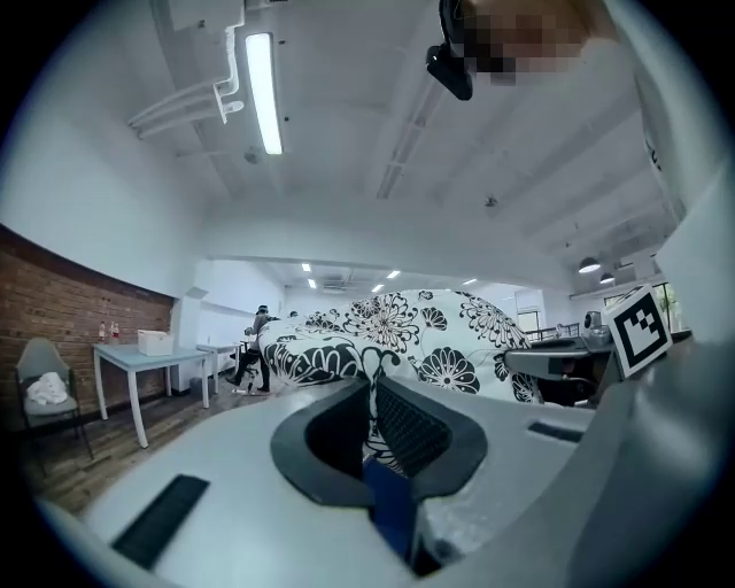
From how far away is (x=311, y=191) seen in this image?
2238 mm

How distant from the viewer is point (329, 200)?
227.6 centimetres
